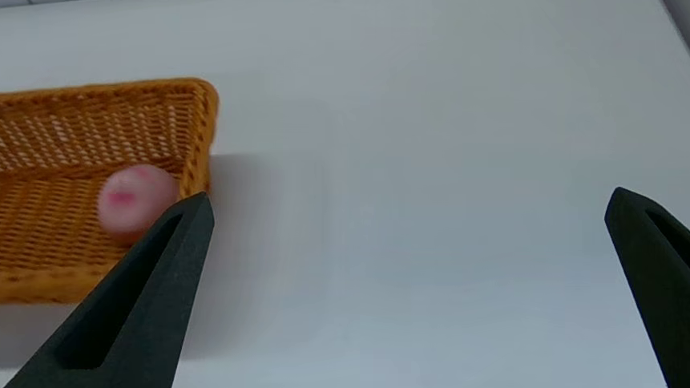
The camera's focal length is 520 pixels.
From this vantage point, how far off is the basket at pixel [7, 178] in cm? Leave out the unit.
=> 47.2
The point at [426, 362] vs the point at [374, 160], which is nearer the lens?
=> point at [426, 362]
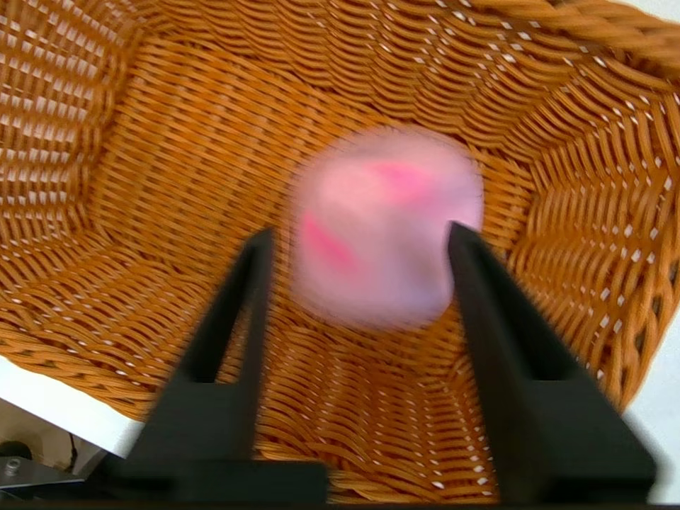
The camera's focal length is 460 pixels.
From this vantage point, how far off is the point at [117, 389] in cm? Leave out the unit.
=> 17.2
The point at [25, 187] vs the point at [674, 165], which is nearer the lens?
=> point at [674, 165]
